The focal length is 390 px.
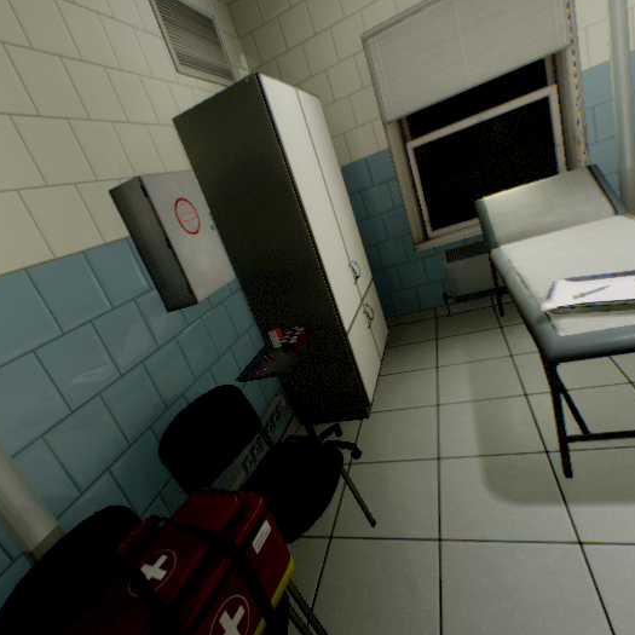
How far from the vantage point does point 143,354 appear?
1.64 metres

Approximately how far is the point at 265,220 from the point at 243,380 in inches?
36.9

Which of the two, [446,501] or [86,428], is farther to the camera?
[446,501]

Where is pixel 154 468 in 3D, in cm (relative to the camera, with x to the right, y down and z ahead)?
(-69, 64, 155)

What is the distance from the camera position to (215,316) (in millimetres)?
2196

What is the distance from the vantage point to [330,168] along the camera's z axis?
9.60 feet

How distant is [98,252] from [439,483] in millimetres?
1895

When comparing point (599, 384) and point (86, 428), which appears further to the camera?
point (599, 384)

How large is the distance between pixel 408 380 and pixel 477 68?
237cm

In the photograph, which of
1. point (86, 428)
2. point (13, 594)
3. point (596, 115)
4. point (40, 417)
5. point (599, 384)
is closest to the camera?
point (13, 594)

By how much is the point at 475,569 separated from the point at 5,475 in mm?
1642

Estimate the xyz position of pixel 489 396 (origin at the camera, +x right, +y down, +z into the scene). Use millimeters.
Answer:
(1060, 496, 2453)

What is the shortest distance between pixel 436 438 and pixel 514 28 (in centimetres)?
288

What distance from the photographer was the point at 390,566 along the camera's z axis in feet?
5.21

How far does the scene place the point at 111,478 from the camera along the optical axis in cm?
137

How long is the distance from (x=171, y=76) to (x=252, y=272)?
1.24 m

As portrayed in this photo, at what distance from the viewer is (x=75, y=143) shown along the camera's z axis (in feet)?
5.14

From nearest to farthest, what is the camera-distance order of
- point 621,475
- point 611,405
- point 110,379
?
point 110,379 < point 621,475 < point 611,405

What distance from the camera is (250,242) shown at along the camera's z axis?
7.67ft

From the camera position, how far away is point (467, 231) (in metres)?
3.47

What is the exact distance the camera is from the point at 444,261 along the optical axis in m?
3.55

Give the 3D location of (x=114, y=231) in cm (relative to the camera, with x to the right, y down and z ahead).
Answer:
(-88, -37, 165)

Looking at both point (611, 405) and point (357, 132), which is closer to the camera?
point (611, 405)
